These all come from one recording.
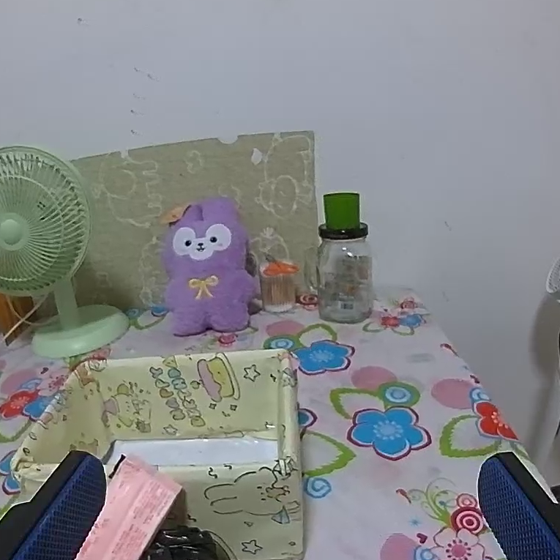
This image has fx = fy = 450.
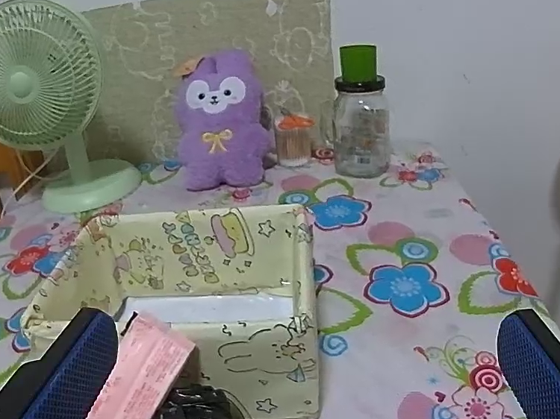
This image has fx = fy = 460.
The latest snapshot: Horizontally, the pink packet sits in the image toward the left.
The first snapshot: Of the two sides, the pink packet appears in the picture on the left.
